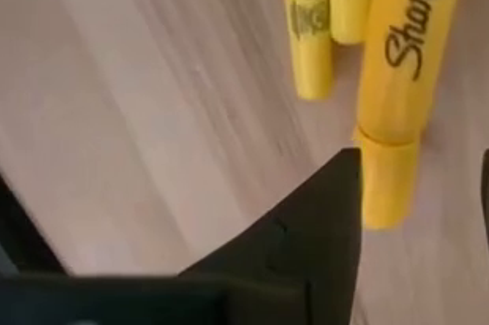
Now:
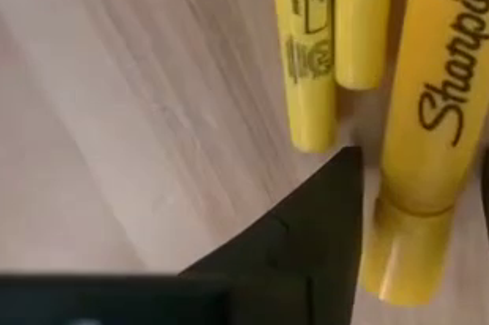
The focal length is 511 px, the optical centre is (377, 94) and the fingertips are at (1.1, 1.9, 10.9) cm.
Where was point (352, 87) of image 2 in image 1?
[344, 42]
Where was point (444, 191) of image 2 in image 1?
[409, 122]
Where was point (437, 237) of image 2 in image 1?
[406, 164]
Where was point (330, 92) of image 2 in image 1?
[327, 46]
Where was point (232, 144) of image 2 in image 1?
[248, 100]
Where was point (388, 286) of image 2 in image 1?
[367, 208]
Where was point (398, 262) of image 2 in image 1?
[373, 188]
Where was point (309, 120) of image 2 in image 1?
[310, 71]
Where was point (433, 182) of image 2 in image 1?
[399, 113]
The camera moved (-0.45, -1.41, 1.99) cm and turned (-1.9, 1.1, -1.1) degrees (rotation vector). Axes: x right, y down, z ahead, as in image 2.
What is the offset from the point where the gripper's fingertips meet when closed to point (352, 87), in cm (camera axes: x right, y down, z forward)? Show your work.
In image 1: (344, 42)
Lens distortion: small
With the camera's turn undone = (344, 42) rotated by (1.9, -1.1, 1.1) degrees = (335, 24)
Parallax in y = 24 - 87 = -63 px
Pixels from centre = 24 - 94 = -70 px
Depth = (focal length * move down - pixels from centre * move ahead) / parallax = (511 * (-1.41) - (-70) * 1.99) / (-63) = (-720.51 - (-139.3)) / (-63) = -581.21 / (-63) = 9.2 cm
Right of the camera = (x - centre x) * depth / focal length = (352 - 377) * 9.2 / 511 = -0.5 cm
Down from the camera = (y - centre y) * depth / focal length = (87 - 94) * 9.2 / 511 = -0.1 cm
From the fingertips = (right, down, depth) - fingertips = (-0.5, -0.1, 9.2) - (1.1, 1.9, 10.9) = (-1.6, -2.0, -1.7) cm
Between the fingers? no
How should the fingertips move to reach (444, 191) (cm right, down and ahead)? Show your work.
In image 1: (409, 122)
Lens distortion: small
With the camera's turn undone = (409, 122) rotated by (1.9, -1.1, 1.1) degrees = (399, 106)
Parallax in y = 106 - 191 = -85 px
Pixels from centre = 106 - 94 = 12 px
Depth = (focal length * move down - pixels from centre * move ahead) / parallax = (511 * (-1.41) - 12 * 1.99) / (-85) = (-720.51 - 23.88) / (-85) = -744.39 / (-85) = 8.8 cm
Right of the camera = (x - centre x) * depth / focal length = (444 - 377) * 8.8 / 511 = 1.2 cm
Down from the camera = (y - centre y) * depth / focal length = (191 - 94) * 8.8 / 511 = 1.7 cm
From the fingertips = (right, down, depth) - fingertips = (1.2, 1.7, 8.8) - (1.1, 1.9, 10.9) = (0.1, -0.2, -2.1) cm
Between the fingers? yes
